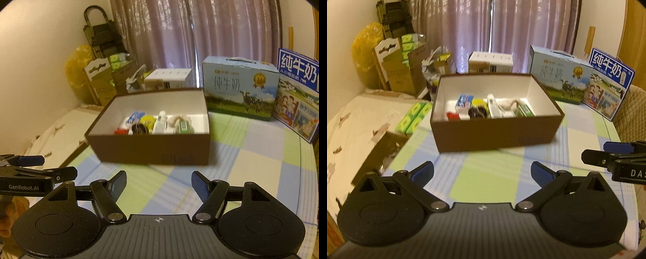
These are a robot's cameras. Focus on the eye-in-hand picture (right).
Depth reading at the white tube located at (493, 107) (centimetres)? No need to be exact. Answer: The estimated depth of the white tube located at (493, 107) from the camera is 51 centimetres.
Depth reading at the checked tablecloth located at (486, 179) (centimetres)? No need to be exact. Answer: The estimated depth of the checked tablecloth located at (486, 179) from the camera is 35 centimetres.
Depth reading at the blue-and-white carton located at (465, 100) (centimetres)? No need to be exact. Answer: The estimated depth of the blue-and-white carton located at (465, 100) from the camera is 52 centimetres.
